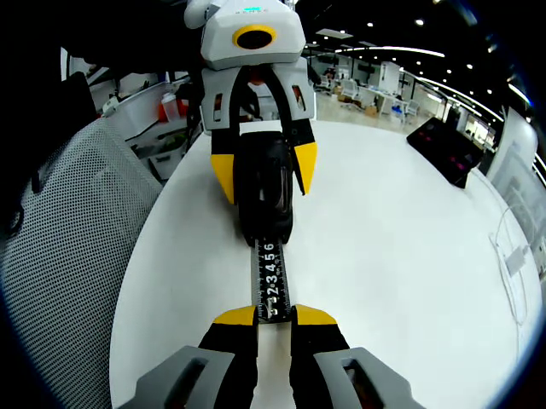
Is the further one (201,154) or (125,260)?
(201,154)

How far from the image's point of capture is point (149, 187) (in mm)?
230

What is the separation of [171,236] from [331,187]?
0.21 m

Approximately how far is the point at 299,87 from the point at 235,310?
0.557ft

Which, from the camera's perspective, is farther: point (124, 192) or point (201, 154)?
point (201, 154)

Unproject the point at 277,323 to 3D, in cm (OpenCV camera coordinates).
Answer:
(0.2, 7.9, 11.7)

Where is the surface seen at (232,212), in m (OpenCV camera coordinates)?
(-0.048, -0.004, 0.202)

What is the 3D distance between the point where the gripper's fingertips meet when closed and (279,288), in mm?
8

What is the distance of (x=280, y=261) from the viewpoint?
14.2 cm

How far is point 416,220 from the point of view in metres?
0.19

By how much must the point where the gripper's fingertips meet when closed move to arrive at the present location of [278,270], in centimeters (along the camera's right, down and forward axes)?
(-0.1, -1.9, 1.1)

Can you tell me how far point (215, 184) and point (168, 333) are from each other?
0.19 m

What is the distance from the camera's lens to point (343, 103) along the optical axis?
3197mm

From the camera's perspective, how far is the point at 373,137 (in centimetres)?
37.6

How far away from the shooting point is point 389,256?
0.516ft

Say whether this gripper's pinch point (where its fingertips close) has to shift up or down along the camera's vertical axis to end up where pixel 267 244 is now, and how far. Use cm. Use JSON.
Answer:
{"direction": "up", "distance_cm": 3.7}

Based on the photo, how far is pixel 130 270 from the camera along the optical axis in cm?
14.3

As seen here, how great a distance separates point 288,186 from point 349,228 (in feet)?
0.30

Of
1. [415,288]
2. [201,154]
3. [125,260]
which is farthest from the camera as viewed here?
[201,154]

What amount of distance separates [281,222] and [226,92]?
123mm

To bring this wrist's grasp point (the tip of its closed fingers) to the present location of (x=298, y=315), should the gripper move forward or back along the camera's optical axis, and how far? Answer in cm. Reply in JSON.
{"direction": "back", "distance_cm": 3.7}

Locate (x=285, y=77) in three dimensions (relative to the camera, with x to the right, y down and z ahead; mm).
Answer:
(8, -114, 117)

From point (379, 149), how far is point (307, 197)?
0.815 ft

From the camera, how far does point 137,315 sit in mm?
111

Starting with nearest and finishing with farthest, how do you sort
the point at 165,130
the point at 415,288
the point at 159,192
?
the point at 415,288
the point at 159,192
the point at 165,130

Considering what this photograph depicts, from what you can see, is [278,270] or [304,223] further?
[304,223]

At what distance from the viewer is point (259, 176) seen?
0.438 ft
